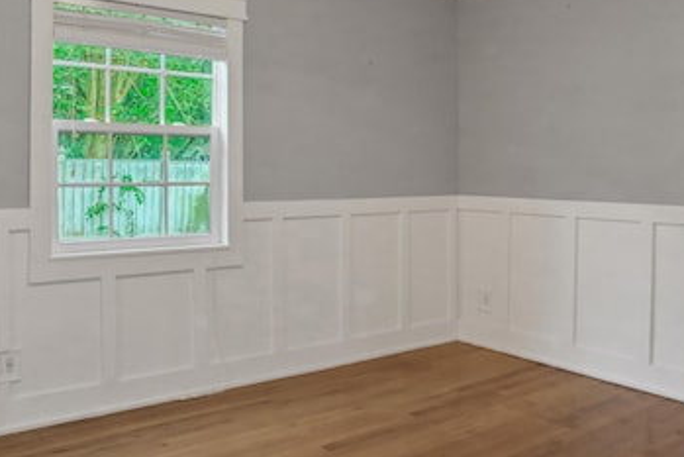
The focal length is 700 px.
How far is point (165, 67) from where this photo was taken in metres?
3.70

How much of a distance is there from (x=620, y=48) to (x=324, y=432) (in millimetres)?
2634

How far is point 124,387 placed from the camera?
3.59 metres

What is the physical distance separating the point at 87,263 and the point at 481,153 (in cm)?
266

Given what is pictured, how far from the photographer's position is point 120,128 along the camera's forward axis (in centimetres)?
356

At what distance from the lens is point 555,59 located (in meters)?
4.27

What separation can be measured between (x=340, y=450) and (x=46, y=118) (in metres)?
2.01

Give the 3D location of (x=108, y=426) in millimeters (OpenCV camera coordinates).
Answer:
(-1088, 913, 3354)

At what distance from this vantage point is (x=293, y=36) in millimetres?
4048

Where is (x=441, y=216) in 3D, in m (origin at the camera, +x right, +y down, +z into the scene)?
(0.69, -0.09, 4.87)

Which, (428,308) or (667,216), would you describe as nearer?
(667,216)

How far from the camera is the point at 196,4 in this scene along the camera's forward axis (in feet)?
12.0

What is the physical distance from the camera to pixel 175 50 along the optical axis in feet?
11.9

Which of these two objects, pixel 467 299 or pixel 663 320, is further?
pixel 467 299

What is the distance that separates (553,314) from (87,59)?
120 inches

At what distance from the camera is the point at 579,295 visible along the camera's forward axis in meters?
4.23

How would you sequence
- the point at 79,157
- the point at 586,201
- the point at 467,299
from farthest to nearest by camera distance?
the point at 467,299 → the point at 586,201 → the point at 79,157

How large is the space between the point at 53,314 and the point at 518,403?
2352 millimetres

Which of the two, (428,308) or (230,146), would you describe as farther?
(428,308)

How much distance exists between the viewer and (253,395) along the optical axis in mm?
3816

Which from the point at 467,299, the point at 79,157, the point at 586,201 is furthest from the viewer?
the point at 467,299

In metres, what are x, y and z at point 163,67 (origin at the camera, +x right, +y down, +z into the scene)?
(-0.95, -0.86, 3.69)

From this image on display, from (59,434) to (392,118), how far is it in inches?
104
